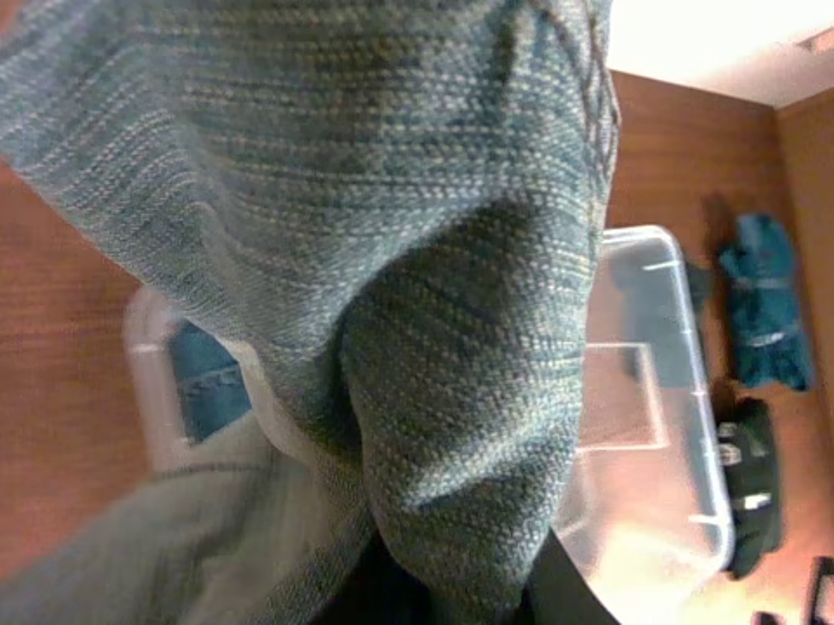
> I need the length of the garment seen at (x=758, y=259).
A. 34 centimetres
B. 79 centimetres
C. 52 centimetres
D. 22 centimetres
D
